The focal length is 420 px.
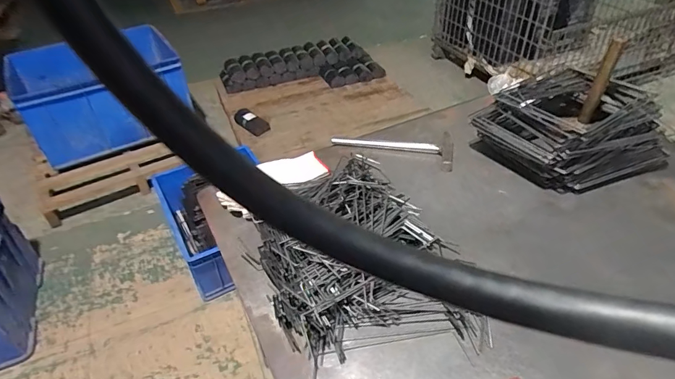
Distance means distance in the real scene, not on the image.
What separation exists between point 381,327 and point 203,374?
0.917 m

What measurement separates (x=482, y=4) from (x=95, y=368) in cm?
247.7

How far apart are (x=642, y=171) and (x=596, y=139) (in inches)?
6.18

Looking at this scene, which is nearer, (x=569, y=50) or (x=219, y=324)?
(x=219, y=324)

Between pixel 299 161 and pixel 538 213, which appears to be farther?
pixel 299 161

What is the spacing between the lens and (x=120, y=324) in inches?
57.06

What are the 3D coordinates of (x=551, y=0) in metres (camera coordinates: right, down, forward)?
(1.059, -0.936, 2.092)

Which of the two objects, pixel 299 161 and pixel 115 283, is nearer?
pixel 299 161

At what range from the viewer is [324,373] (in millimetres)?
560

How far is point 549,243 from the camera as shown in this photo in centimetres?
71.2

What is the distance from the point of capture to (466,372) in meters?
0.545

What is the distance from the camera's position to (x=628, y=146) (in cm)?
80.5

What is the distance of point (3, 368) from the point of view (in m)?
1.309

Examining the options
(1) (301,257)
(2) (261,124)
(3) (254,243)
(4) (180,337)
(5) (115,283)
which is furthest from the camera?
(2) (261,124)

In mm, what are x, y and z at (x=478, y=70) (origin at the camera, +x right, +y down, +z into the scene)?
(869, -739, 2606)

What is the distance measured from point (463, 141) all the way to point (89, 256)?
1557mm

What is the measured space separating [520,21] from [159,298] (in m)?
2.179

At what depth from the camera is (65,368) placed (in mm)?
1320

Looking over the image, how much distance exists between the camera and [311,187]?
799 millimetres

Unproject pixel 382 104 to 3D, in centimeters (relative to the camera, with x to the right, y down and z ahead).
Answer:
(24.5, -46.1, 227.2)

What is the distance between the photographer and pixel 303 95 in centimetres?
241.5

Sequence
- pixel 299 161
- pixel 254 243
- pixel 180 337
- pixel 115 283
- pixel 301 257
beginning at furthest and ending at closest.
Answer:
pixel 115 283 → pixel 180 337 → pixel 299 161 → pixel 254 243 → pixel 301 257

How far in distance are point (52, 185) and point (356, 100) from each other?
5.028 feet
